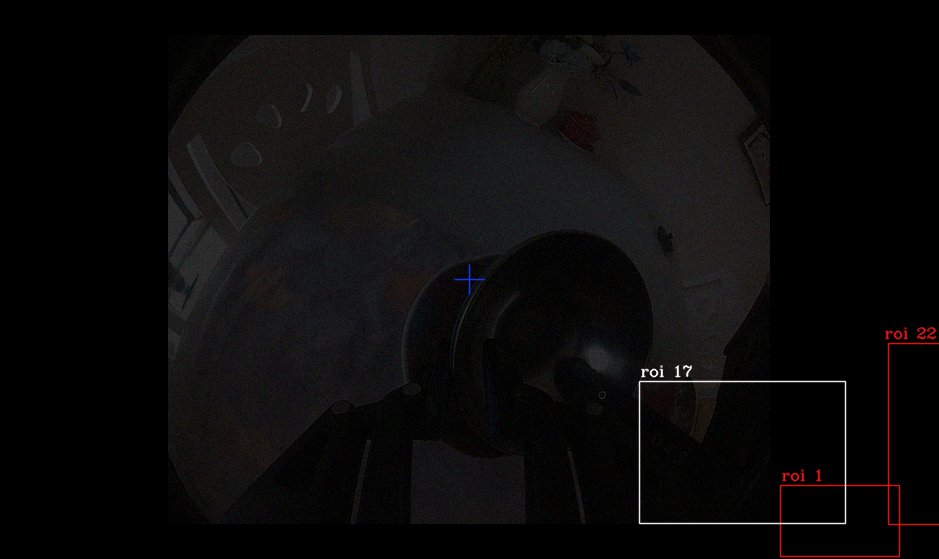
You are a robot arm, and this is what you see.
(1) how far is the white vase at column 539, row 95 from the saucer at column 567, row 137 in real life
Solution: 11.9 centimeters
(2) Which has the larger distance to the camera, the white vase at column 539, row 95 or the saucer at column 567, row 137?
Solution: the saucer
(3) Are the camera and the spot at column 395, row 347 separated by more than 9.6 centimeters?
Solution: yes
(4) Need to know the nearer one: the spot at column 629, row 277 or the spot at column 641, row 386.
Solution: the spot at column 629, row 277
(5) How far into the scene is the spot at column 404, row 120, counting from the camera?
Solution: 28.6 centimeters
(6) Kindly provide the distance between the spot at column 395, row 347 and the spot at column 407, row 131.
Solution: 29.6 centimeters
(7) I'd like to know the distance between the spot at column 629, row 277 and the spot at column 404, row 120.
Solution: 36.6 centimeters
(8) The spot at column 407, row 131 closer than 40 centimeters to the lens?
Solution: yes
